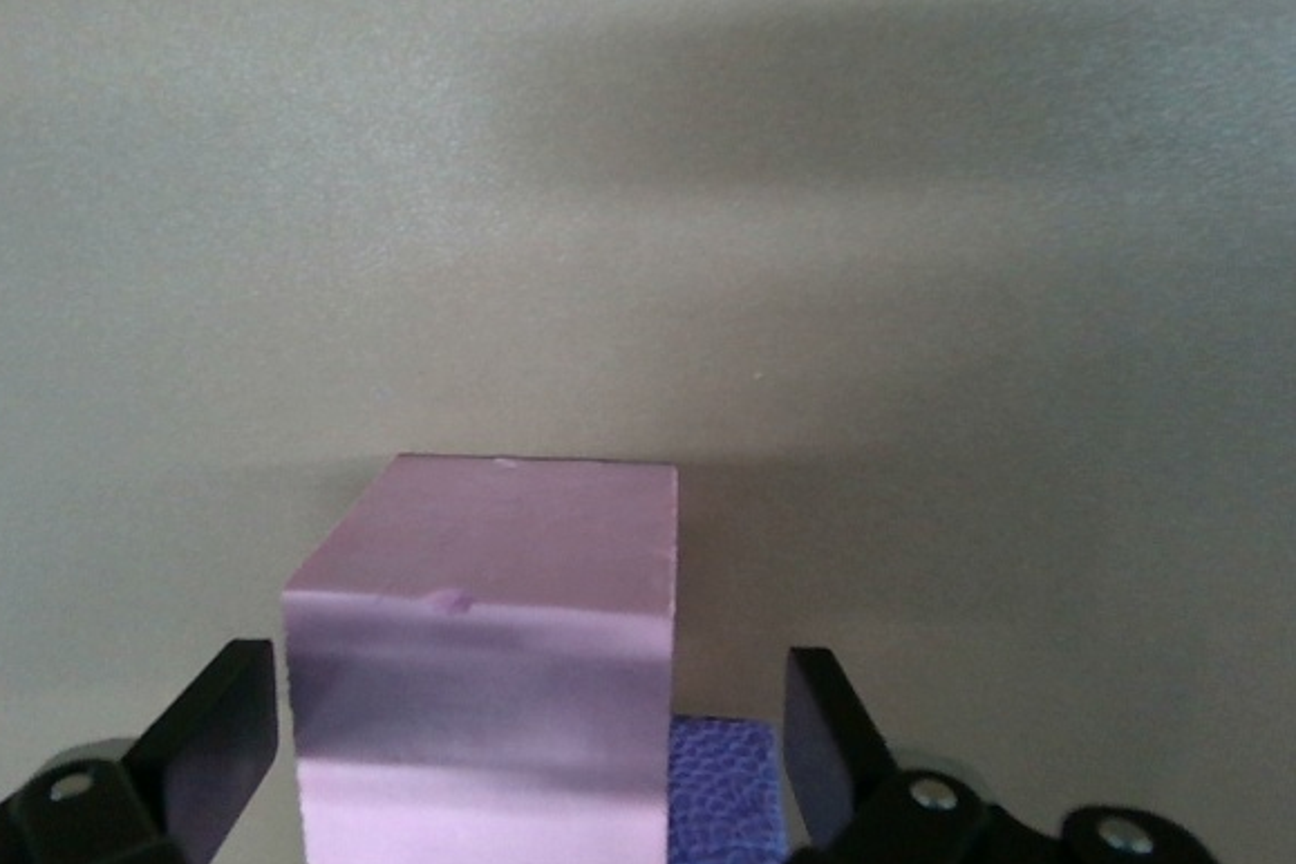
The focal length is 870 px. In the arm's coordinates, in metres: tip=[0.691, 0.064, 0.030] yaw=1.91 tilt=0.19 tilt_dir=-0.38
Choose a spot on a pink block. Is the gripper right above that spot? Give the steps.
Pink block: at (482, 616)
Where the gripper would land: (532, 691)
Error right in the image ≈ -0.001 m
Error up in the image ≈ 0.030 m
Image right, in the arm's axes = (cos(yaw), sin(yaw)) = (cos(1.91), sin(1.91)) = (-0.333, 0.943)
Image up, in the arm's axes = (-sin(yaw), cos(yaw)) = (-0.943, -0.333)
Move = error right × image right + error up × image up = -0.001 × (-0.333, 0.943) + 0.030 × (-0.943, -0.333) = (-0.028, -0.011) m
Target = tip + move = (0.691, 0.064) + (-0.028, -0.011) = (0.663, 0.053) m
Length of the move = √((-0.028)² + (-0.011)²) = 0.030 m
Lined up (within 0.02 m)? 0.030 ≥ 0.02, so no
